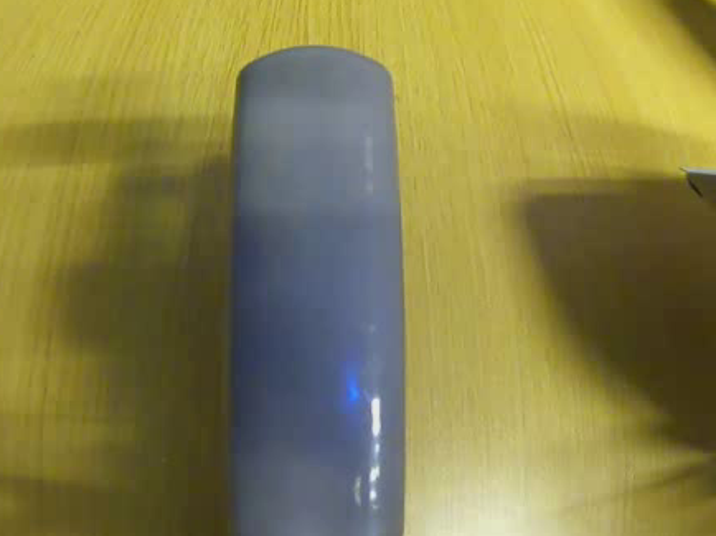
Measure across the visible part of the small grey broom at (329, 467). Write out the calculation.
Physical size: about 3.6 cm
Edges: (230, 467), (405, 467)
Apparent size = 405 - 230 = 175 px
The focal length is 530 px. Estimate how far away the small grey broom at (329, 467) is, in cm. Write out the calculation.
Depth = focal length * physical size / apparent size = 530 * 3.6 / 175 = 10.9 cm
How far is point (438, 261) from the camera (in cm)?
17.8
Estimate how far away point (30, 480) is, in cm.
14.3
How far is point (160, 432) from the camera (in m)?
0.152
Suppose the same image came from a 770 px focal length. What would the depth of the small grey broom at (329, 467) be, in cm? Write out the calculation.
Depth = focal length * physical size / apparent size = 770 * 3.6 / 175 = 15.8 cm
